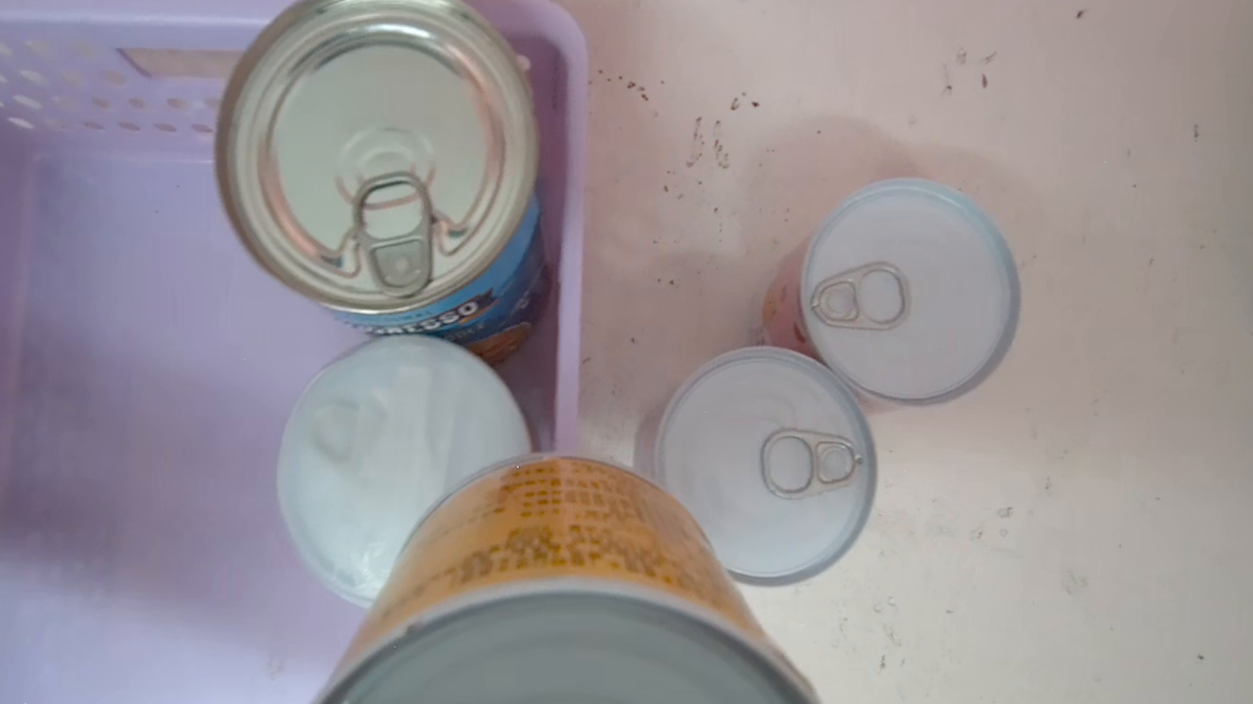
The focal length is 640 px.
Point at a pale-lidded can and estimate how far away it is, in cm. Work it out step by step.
Position in the image: (375, 140)
Opposite edges: (221, 190), (537, 162)
Size in the image = √((537 − 221)² + (190 − 162)²) = 317 px
Actual size ≈ 8.6 cm
Distance from the camera = focal length × actual size ÷ size in the image = 640 × 8.6 ÷ 317 = 17.4 cm
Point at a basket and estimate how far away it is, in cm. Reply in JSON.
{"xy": [16, 585], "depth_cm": 26.9}
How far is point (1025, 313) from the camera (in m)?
0.281
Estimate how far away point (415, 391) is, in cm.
19.0
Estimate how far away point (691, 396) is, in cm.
21.8
